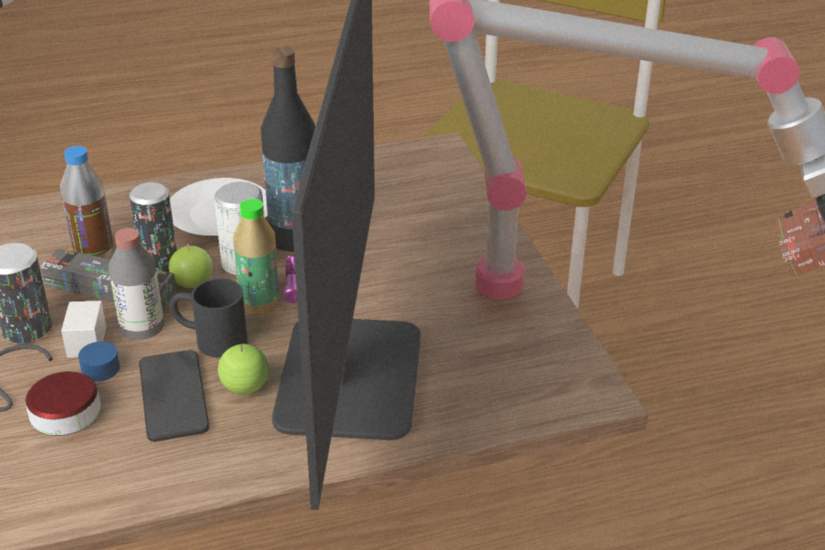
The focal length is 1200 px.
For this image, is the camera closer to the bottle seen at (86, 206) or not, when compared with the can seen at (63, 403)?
no

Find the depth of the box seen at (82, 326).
5.0 feet

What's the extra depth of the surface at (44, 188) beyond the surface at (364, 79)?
6.2 feet

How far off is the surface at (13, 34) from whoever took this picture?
13.7 feet

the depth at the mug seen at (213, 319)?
5.0 feet

